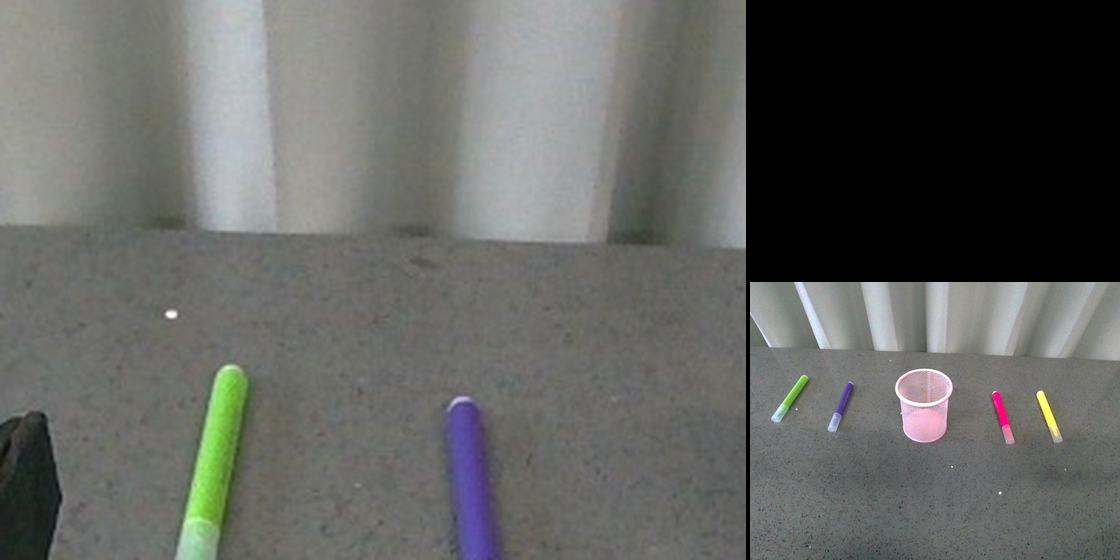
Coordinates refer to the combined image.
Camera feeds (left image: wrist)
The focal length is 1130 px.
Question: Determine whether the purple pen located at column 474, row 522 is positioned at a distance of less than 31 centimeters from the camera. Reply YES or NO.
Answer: NO

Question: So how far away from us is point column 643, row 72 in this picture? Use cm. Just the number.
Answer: 61.5

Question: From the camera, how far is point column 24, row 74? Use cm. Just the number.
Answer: 61.0

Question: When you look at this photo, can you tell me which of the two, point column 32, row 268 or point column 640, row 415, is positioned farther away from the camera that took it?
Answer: point column 32, row 268

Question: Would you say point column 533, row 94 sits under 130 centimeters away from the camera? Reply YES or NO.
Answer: YES

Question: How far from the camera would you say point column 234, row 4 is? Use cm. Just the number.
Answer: 57.1

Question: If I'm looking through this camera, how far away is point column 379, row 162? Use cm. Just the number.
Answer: 64.7

